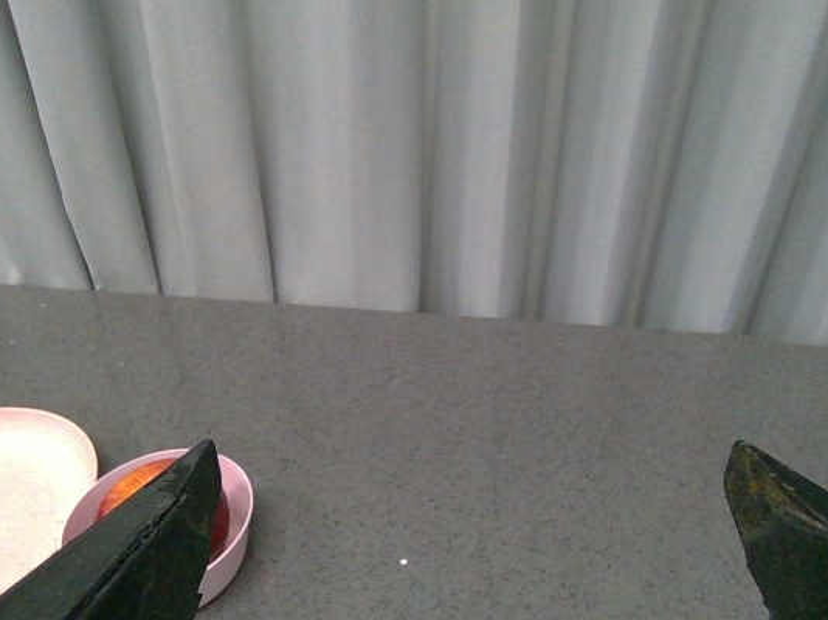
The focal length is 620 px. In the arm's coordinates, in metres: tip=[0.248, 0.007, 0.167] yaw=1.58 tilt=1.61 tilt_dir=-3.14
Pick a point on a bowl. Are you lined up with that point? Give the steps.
Bowl: pixel (225, 566)
Where the gripper would land, going straight down: below the picture
Error right in the picture ≈ -0.129 m
Error up in the picture ≈ 0.190 m
Picture right, in the arm's axes = (cos(yaw), sin(yaw)) = (cos(1.58), sin(1.58)) = (-0.009, 1.000)
Picture up, in the arm's axes = (-sin(yaw), cos(yaw)) = (-1.000, -0.009)
Move = error right · picture right + error up · picture up = -0.129 · (-0.009, 1.000) + 0.190 · (-1.000, -0.009) = (-0.189, -0.131) m
Goal = tip + move = (0.248, 0.007) + (-0.189, -0.131) = (0.059, -0.124) m
Length of the move = √((-0.189)² + (-0.131)²) = 0.230 m
Lined up (within 0.02 m)? 0.230 ≥ 0.02, so no
